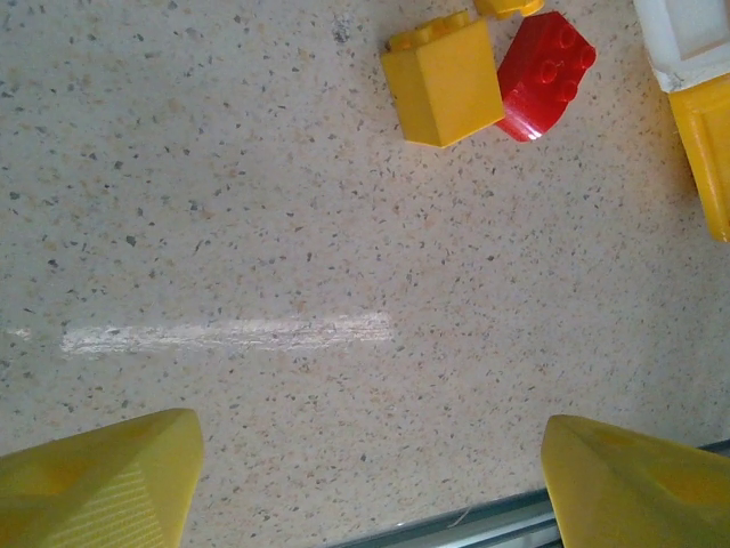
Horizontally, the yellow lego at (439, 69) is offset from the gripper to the right.
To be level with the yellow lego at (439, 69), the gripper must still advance 0.113 m.
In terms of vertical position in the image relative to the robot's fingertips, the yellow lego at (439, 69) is further up.
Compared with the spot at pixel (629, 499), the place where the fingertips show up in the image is higher.
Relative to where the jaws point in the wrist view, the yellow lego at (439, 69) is 0.066 m up.
